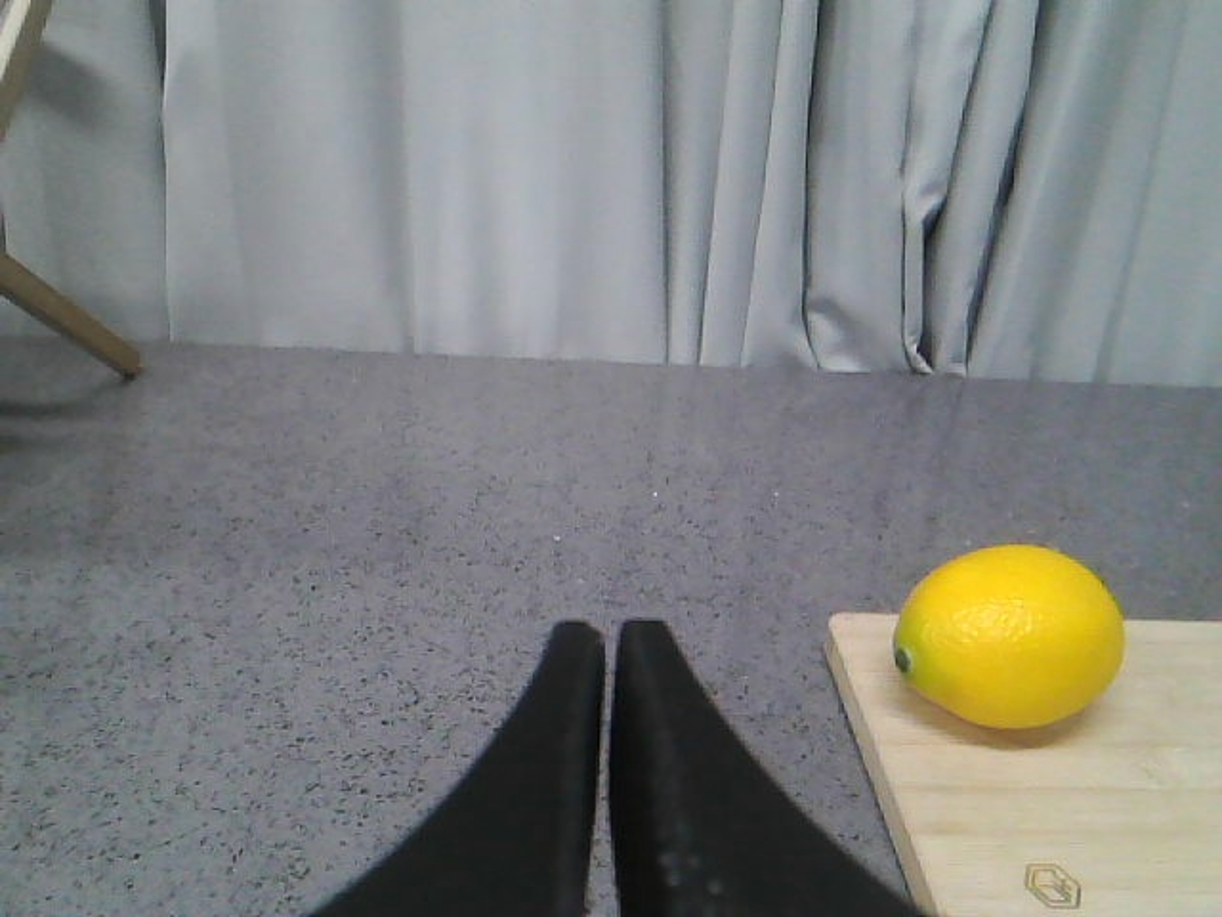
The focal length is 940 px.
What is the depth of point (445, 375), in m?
0.68
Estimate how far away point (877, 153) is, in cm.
64.3
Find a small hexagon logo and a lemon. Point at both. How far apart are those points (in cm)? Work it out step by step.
Small hexagon logo: at (1051, 883), depth ≈ 30.2 cm
Lemon: at (1012, 631), depth ≈ 33.3 cm
Difference in the image plane ≈ 7.3 cm
Depth difference = 33.3 − 30.2 = 3.1 cm
Total distance = √(difference in the image plane² + depth difference²) = √(7.3² + 3.1²) = 7.9 cm
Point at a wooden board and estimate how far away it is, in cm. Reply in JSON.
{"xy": [1089, 812], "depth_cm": 32.9}
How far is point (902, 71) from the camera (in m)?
0.62
